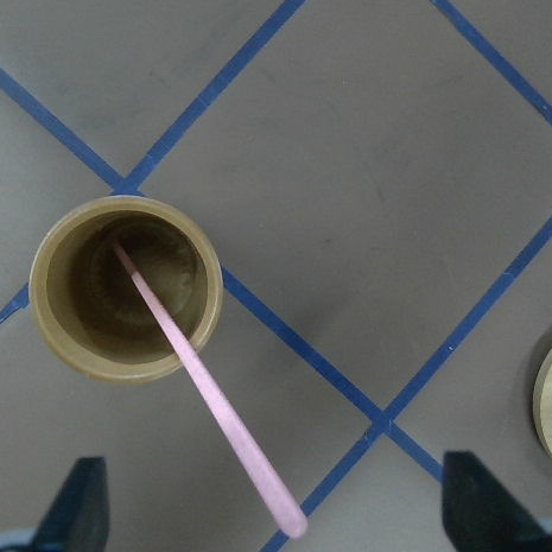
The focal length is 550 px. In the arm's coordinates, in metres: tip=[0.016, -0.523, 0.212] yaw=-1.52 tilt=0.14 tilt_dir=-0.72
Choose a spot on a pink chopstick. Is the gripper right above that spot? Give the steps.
Pink chopstick: at (205, 380)
Going straight down, the gripper lands at: (261, 447)
Offset right in the picture ≈ -0.016 m
Offset up in the picture ≈ 0.016 m
Picture right, in the arm's axes = (cos(yaw), sin(yaw)) = (cos(-1.52), sin(-1.52)) = (0.051, -0.999)
Picture up, in the arm's axes = (-sin(yaw), cos(yaw)) = (0.999, 0.051)
Move = offset right * picture right + offset up * picture up = -0.016 * (0.051, -0.999) + 0.016 * (0.999, 0.051) = (0.015, 0.017) m
New position = tip + move = (0.016, -0.523) + (0.015, 0.017) = (0.031, -0.506) m
Distance to move = sqrt(0.015^2 + 0.017^2) = 0.023 m
Lined up (within 0.02 m)? 0.023 >= 0.02, so no
